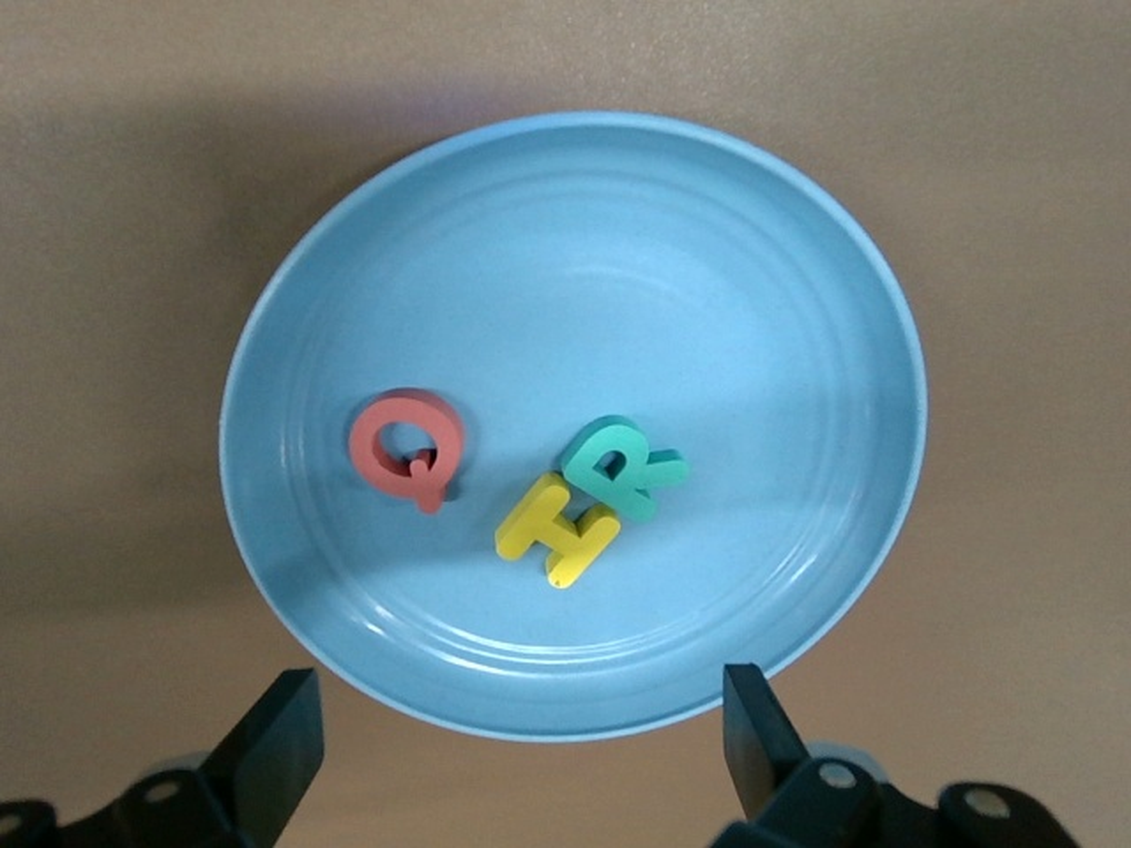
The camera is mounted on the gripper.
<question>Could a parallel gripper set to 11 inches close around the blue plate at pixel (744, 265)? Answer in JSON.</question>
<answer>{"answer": true}</answer>
